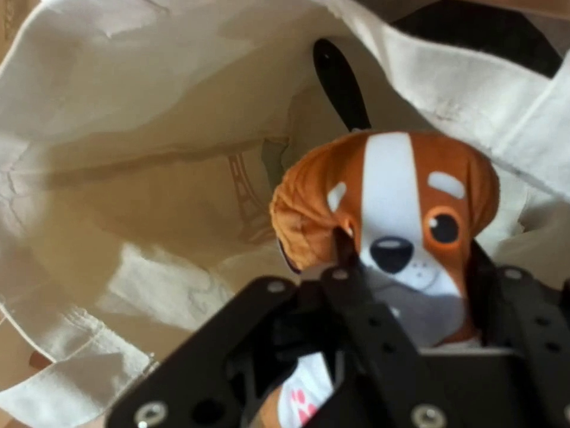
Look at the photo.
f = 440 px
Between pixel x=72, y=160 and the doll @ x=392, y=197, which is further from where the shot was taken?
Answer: pixel x=72, y=160
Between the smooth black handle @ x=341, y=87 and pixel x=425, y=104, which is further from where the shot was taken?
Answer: smooth black handle @ x=341, y=87
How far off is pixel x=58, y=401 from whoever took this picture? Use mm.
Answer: 191
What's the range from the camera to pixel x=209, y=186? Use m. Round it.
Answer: 0.37
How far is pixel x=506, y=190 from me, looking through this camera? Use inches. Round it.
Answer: 17
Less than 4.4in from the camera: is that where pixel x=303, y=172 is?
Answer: No
